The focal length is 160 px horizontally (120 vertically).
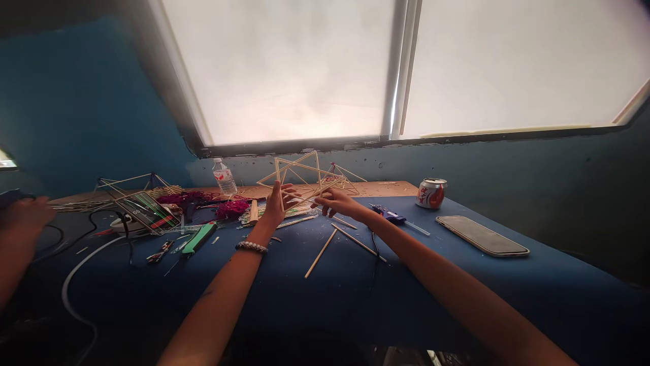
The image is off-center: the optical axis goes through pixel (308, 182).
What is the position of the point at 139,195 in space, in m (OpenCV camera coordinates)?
(-0.482, 0.049, 0.460)

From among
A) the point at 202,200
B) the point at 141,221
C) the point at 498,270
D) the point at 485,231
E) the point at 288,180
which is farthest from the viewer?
the point at 288,180

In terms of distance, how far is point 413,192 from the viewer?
656mm

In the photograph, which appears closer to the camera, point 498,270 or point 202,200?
point 498,270

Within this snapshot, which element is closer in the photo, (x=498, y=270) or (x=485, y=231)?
(x=498, y=270)

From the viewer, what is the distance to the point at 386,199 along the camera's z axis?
1.954 feet

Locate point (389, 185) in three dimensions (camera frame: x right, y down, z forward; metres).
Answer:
(0.375, 0.015, 0.743)

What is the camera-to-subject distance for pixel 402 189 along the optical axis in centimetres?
68.2

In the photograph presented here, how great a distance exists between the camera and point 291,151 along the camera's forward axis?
0.830 m

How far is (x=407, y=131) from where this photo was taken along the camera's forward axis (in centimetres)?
74.8

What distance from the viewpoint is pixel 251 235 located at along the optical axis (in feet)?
1.118

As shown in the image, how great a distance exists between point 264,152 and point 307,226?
59.2 centimetres

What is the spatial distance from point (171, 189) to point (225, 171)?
290 mm

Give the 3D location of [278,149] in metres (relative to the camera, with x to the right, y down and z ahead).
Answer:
(-0.155, -0.229, 0.830)

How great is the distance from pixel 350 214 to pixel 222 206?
1.302 feet

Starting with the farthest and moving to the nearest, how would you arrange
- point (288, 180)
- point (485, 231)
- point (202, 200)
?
point (288, 180), point (202, 200), point (485, 231)

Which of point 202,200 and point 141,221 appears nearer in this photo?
point 141,221

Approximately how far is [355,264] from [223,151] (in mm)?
883

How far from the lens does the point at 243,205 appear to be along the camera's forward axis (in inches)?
21.11

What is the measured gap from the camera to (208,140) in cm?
83.0

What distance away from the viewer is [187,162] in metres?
0.908

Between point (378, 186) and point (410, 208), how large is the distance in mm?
237

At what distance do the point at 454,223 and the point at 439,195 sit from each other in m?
0.116
